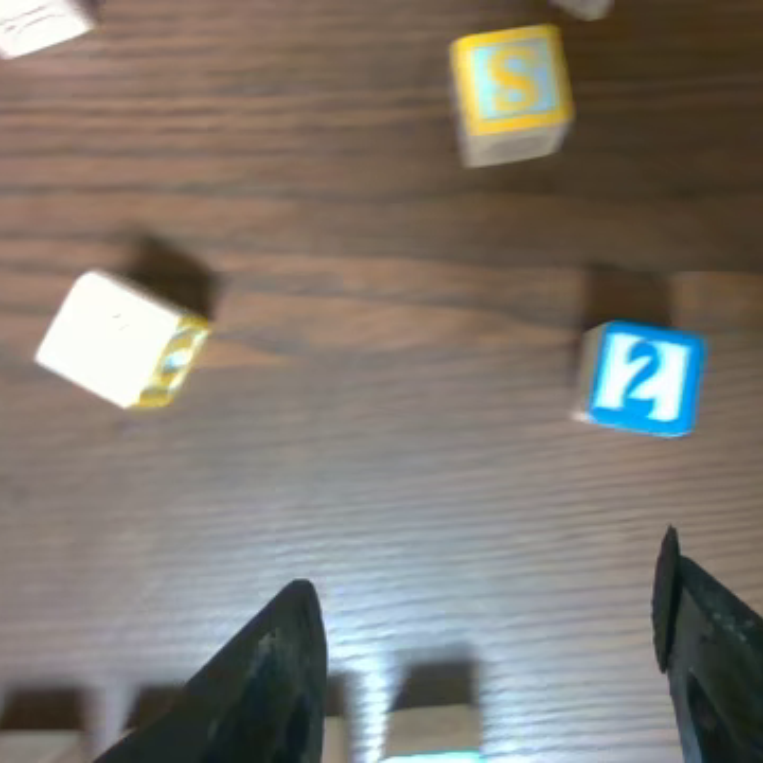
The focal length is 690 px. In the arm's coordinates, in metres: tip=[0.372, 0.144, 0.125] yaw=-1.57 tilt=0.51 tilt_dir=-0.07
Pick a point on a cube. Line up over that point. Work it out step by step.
Cube: pixel (123, 340)
Going straight down, the gripper lands at: (457, 517)
Offset right in the picture ≈ -0.096 m
Offset up in the picture ≈ 0.053 m
Picture right, in the arm's axes = (cos(yaw), sin(yaw)) = (cos(-1.57), sin(-1.57)) = (0.001, -1.000)
Picture up, in the arm's axes = (-sin(yaw), cos(yaw)) = (1.000, 0.001)
Move = offset right × picture right + offset up × picture up = -0.096 × (0.001, -1.000) + 0.053 × (1.000, 0.001) = (0.053, 0.096) m
Goal = tip + move = (0.372, 0.144) + (0.053, 0.096) = (0.425, 0.240) m
Length of the move = √(0.053² + 0.096²) = 0.110 m
Lined up before moving (within 0.02 m)? 0.110 ≥ 0.02, so no
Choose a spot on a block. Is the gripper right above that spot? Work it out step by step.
Block: pixel (509, 77)
Going straight down, the gripper lands at: (457, 517)
Offset right in the picture ≈ 0.014 m
Offset up in the picture ≈ 0.132 m
Picture right, in the arm's axes = (cos(yaw), sin(yaw)) = (cos(-1.57), sin(-1.57)) = (0.001, -1.000)
Picture up, in the arm's axes = (-sin(yaw), cos(yaw)) = (1.000, 0.001)
Move = offset right × picture right + offset up × picture up = 0.014 × (0.001, -1.000) + 0.132 × (1.000, 0.001) = (0.132, -0.014) m
Goal = tip + move = (0.372, 0.144) + (0.132, -0.014) = (0.504, 0.130) m
Length of the move = √(0.132² + (-0.014)²) = 0.133 m
Lined up (within 0.02 m)? 0.133 ≥ 0.02, so no
